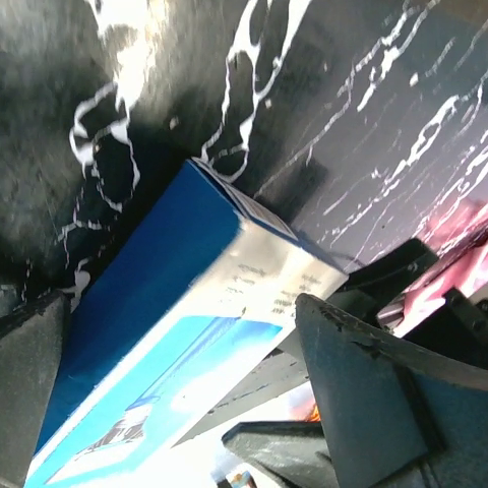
<question>The box at x=190, y=305: nearer than 30 mm to the end effector's fingertips?</question>
<answer>Yes.</answer>
